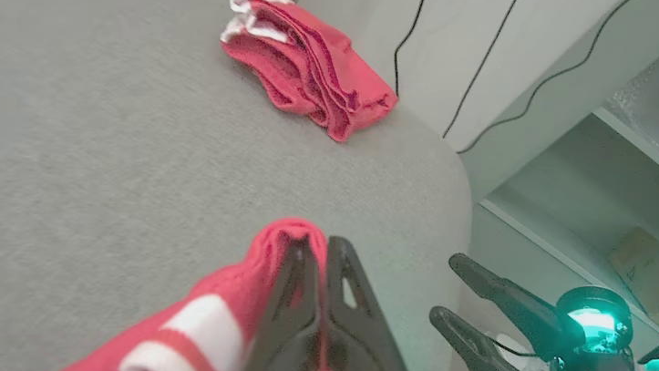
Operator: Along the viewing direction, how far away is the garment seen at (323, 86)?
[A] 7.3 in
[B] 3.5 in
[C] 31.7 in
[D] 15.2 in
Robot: D
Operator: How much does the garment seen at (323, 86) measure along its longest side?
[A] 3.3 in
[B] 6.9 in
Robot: B
